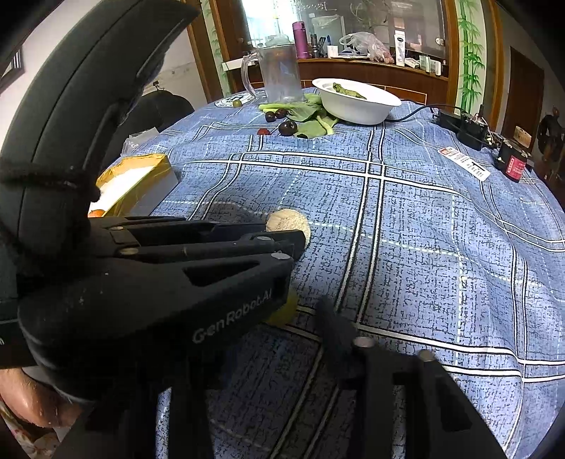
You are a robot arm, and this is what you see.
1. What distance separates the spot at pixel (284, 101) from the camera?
About 37.3 centimeters
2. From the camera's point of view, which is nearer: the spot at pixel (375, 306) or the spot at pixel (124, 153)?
The spot at pixel (375, 306)
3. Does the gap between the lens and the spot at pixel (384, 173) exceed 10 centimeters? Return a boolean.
True
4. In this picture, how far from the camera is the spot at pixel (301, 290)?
About 13.5 centimeters
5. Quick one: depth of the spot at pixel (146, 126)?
About 90.2 centimeters
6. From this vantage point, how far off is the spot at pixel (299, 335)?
About 11.6 centimeters
